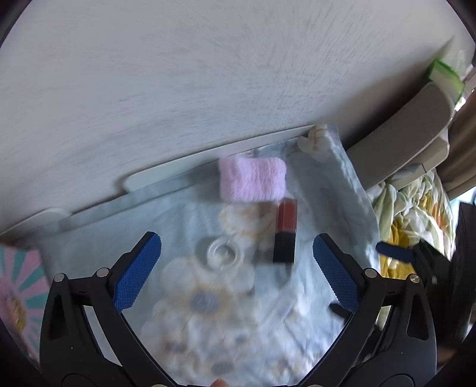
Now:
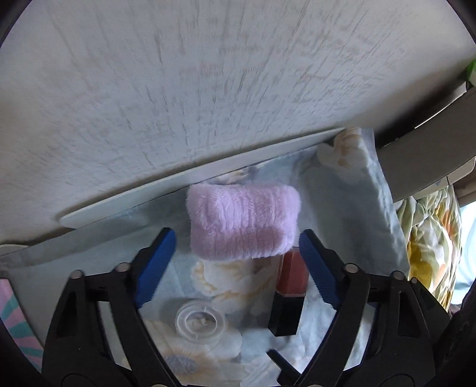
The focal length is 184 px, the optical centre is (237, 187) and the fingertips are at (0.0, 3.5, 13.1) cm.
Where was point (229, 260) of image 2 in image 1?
[244, 205]
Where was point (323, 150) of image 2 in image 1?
[301, 140]
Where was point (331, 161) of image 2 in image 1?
[307, 148]
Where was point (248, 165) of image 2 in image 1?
[253, 148]
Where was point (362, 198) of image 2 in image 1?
[331, 170]
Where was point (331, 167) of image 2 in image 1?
[308, 152]
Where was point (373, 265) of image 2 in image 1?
[347, 221]
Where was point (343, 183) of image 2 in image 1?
[317, 162]
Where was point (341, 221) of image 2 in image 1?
[319, 189]
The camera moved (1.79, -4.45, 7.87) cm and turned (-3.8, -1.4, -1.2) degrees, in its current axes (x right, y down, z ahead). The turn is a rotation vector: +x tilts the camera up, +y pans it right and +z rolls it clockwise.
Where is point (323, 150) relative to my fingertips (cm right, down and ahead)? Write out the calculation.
Match in image 1: (301, 140)
Lens distortion: small
With the camera's turn undone = (301, 140) rotated by (3.8, 1.4, 1.2) degrees = (309, 128)
Shift in y = 128 − 150 = -22 px
Pixels from centre = 128 − 187 = -59 px
Depth = (focal length × move down − pixels from centre × move ahead) / shift = (184 × (-4.45) − (-59) × 7.87) / (-22) = (-818.8 − (-464.33)) / (-22) = -354.47 / (-22) = 16.1 cm
Right of the camera ≈ 8.3 cm
Down from the camera ≈ -3.6 cm
From the fingertips = (right, down, depth) − fingertips = (8.3, -3.6, 16.1) − (0.0, 3.5, 13.1) = (8.3, -7.1, 3.0) cm
Between the fingers? no
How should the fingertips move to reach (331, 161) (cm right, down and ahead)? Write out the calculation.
Match in image 1: (307, 148)
Lens distortion: significant, but it mostly cancels in the depth
With the camera's turn undone = (307, 148) rotated by (3.8, 1.4, 1.2) degrees = (314, 136)
Shift in y = 136 − 161 = -25 px
Pixels from centre = 136 − 187 = -51 px
Depth = (focal length × move down − pixels from centre × move ahead) / shift = (184 × (-4.45) − (-51) × 7.87) / (-25) = (-818.8 − (-401.37)) / (-25) = -417.43 / (-25) = 16.7 cm
Right of the camera ≈ 9.5 cm
Down from the camera ≈ -2.6 cm
From the fingertips = (right, down, depth) − fingertips = (9.5, -2.6, 16.7) − (0.0, 3.5, 13.1) = (9.5, -6.1, 3.6) cm
Between the fingers? no
